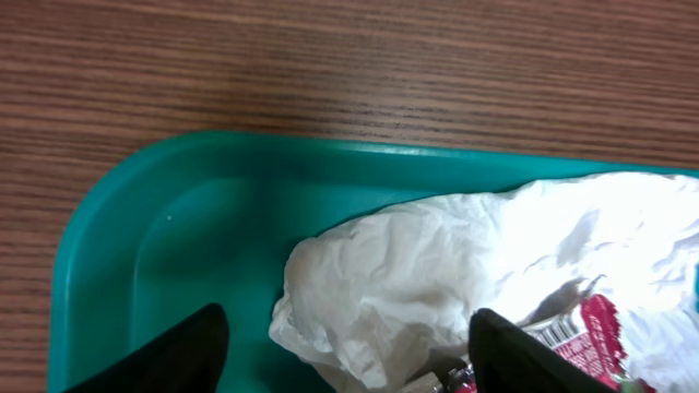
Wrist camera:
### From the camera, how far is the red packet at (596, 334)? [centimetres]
12.3 centimetres, roughly.

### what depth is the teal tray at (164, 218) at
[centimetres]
It's about 12.0 centimetres away.

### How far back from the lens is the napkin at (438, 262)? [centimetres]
It's 11.1 centimetres away.

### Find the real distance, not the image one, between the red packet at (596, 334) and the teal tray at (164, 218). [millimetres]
Estimated: 155 millimetres.

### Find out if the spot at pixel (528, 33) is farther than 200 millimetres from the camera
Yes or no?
no

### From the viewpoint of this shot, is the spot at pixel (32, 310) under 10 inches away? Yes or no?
yes

